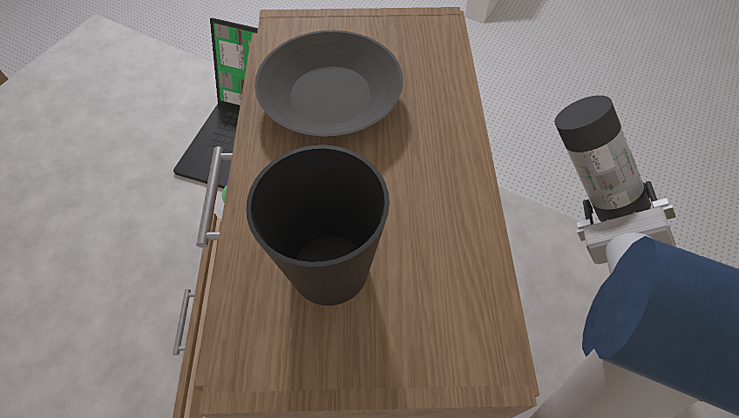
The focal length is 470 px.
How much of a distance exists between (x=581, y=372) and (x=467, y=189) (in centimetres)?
20.7

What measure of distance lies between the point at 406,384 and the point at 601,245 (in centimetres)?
41.6

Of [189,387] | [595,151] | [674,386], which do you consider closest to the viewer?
[674,386]

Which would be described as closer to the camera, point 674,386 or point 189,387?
point 674,386

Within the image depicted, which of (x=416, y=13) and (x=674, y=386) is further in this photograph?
(x=416, y=13)

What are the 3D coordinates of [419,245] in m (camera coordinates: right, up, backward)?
(0.042, -0.030, -0.392)

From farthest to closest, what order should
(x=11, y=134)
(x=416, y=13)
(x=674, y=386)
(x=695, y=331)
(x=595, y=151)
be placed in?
(x=11, y=134)
(x=595, y=151)
(x=416, y=13)
(x=674, y=386)
(x=695, y=331)

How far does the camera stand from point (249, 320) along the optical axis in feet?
1.178

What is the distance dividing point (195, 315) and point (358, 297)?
0.534 metres

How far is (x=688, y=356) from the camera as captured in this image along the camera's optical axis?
0.314m

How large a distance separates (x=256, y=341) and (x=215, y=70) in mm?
933

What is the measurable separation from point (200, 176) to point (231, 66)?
0.895ft

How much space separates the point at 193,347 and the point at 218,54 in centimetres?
67.7

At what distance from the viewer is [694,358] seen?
1.029 feet

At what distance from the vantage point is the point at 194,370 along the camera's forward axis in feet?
2.529

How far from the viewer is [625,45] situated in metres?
2.325

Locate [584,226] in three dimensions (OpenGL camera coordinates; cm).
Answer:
(31.2, -2.6, -67.8)

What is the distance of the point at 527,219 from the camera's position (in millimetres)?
1017

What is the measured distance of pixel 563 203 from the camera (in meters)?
1.850

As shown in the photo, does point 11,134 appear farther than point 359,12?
Yes

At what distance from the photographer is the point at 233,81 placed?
112.8cm

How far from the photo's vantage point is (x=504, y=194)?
3.447 ft

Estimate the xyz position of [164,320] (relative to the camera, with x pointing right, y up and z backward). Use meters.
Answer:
(-0.396, -0.216, -0.901)
